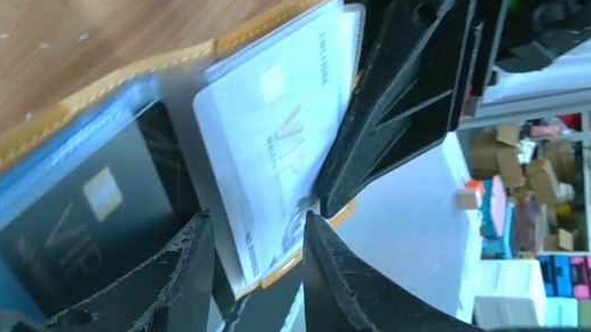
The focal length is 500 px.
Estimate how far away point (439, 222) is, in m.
0.758
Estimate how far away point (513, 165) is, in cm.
372.5
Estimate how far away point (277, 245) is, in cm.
17.9
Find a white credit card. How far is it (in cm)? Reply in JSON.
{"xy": [273, 135], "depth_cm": 15.7}
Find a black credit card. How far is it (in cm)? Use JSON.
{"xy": [84, 221], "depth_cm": 12.0}
